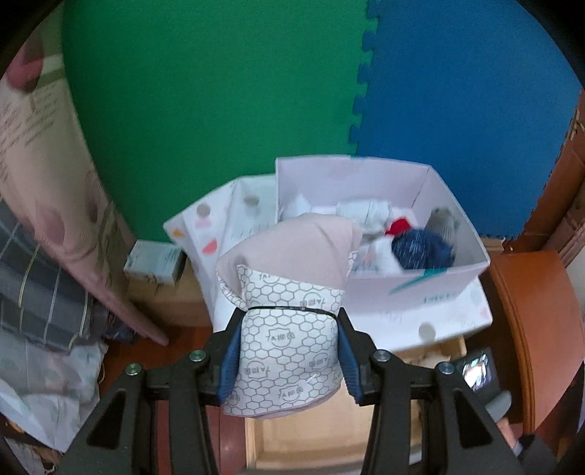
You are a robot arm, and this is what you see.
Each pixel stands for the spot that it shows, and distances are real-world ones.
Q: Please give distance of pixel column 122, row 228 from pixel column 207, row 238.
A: 330 mm.
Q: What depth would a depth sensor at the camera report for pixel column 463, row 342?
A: 319 mm.
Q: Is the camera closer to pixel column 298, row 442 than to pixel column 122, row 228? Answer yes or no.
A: Yes.
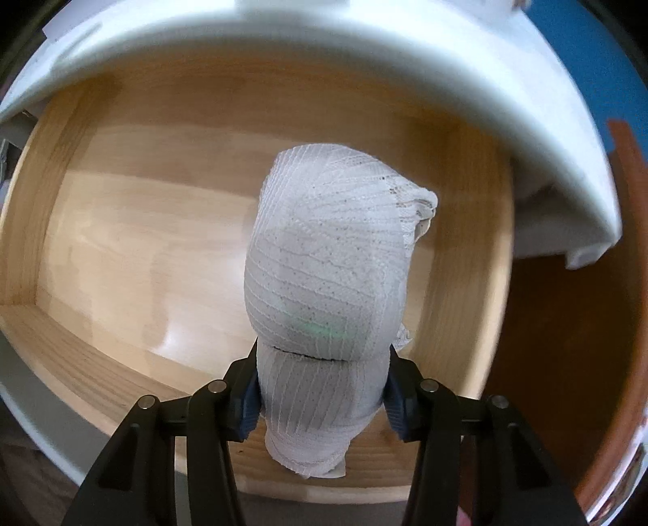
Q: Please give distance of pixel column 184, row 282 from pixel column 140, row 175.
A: 105 mm.
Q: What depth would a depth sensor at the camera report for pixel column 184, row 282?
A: 160 mm.
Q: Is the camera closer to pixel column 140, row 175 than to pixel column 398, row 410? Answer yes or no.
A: No.
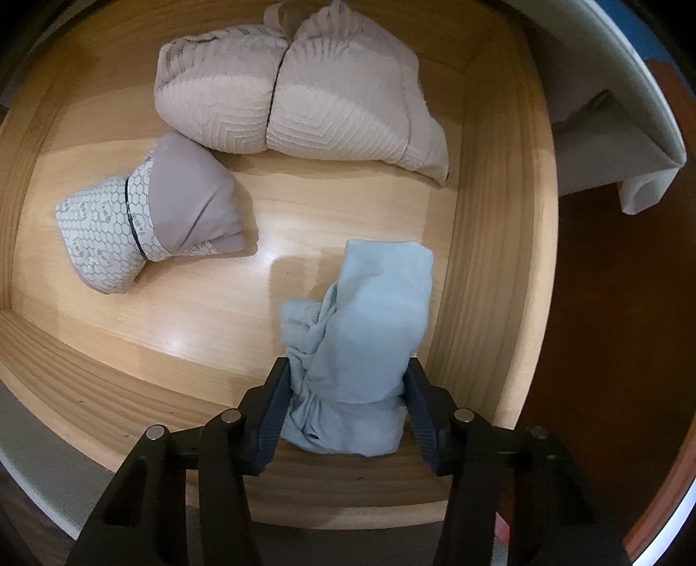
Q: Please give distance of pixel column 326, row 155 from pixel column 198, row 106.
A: 72 mm.
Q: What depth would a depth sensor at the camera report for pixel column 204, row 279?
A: 143 mm.
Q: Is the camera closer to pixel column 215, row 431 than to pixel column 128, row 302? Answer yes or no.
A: Yes.
